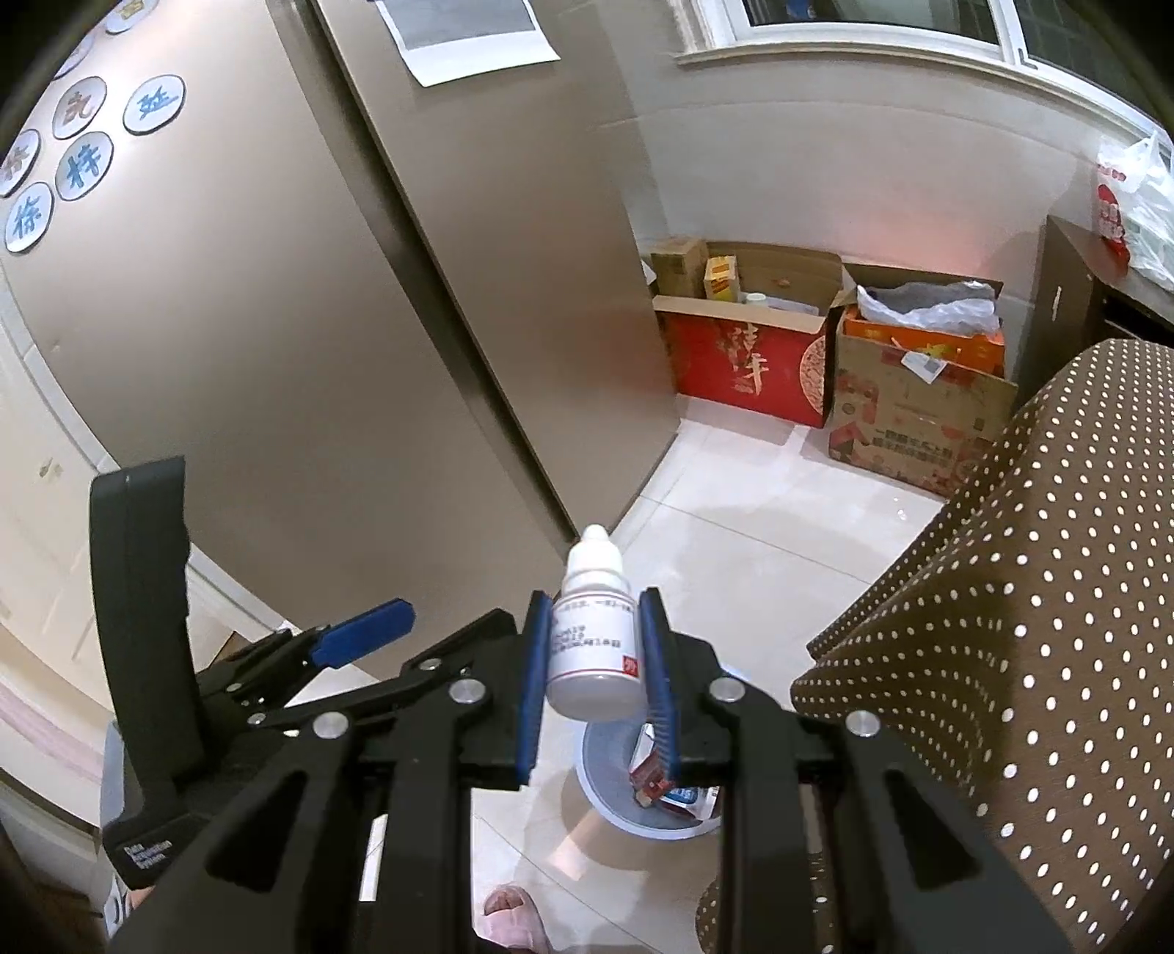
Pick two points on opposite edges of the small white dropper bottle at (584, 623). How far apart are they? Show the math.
Real span ≈ 2.1 cm
Edges: (551, 627), (637, 619)
Span in the image = √((637 - 551)² + (627 - 619)²) = 86 px
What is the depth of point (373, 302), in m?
0.459
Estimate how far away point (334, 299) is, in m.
0.420
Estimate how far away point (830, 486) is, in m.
0.924
